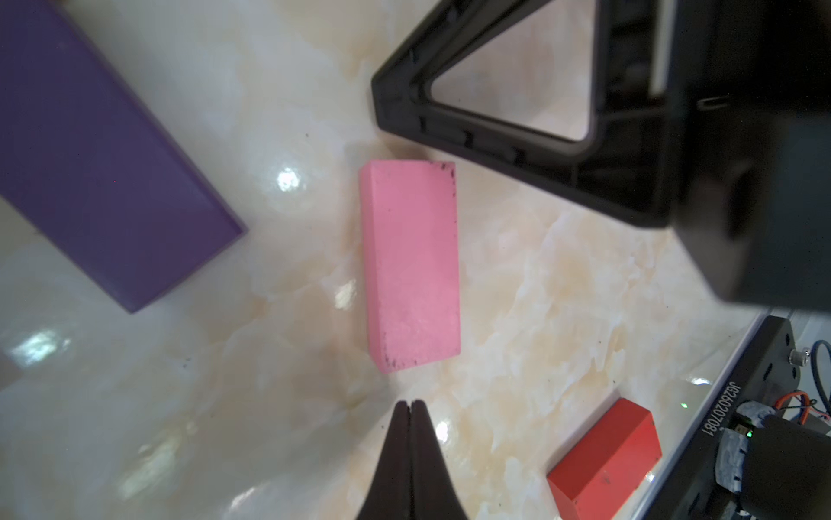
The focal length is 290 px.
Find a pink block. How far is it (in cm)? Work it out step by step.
Location: (410, 266)
Edge pixels: (407, 160), (414, 366)
Size in the image = √((414 − 407)² + (366 − 160)²) = 206 px
True size ≈ 6.0 cm
Depth = focal length × true size ÷ size in the image = 290 × 6.0 ÷ 206 = 8.4 cm
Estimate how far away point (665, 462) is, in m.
0.18
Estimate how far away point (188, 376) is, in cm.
8.1
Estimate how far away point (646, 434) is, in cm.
14.5
